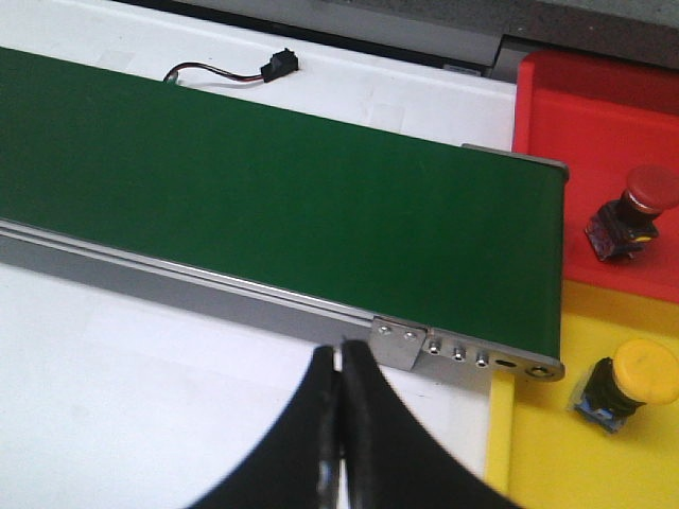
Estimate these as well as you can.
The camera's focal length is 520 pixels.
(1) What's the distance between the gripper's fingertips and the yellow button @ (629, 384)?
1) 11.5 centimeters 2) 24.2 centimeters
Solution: 2
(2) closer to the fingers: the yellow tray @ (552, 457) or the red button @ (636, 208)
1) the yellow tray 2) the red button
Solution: 1
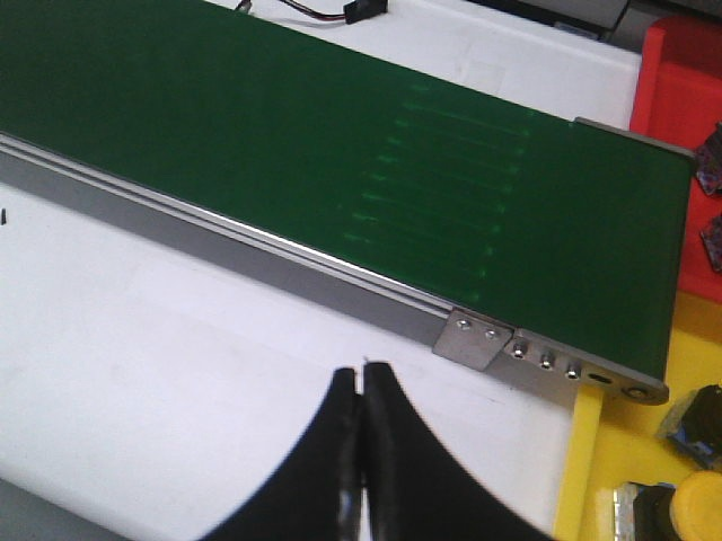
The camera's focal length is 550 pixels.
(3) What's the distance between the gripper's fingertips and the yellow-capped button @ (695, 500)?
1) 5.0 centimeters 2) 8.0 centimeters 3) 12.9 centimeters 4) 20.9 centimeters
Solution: 4
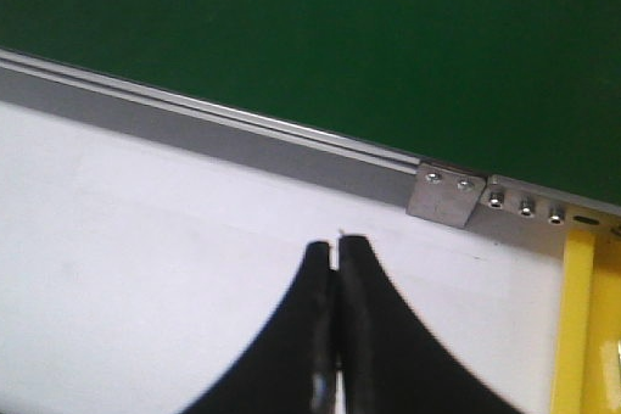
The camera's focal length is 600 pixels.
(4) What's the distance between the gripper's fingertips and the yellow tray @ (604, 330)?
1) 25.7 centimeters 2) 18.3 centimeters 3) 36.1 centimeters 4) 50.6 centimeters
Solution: 1
